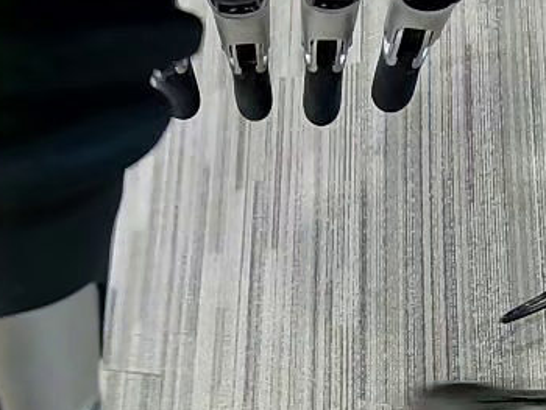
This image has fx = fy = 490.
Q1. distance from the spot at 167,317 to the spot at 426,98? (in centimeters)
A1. 49.7 centimeters

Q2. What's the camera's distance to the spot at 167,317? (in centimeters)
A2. 76.3 centimeters

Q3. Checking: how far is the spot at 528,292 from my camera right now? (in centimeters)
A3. 56.8 centimeters

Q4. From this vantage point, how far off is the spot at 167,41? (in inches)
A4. 2.7 inches

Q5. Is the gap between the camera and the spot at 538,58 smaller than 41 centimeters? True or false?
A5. False

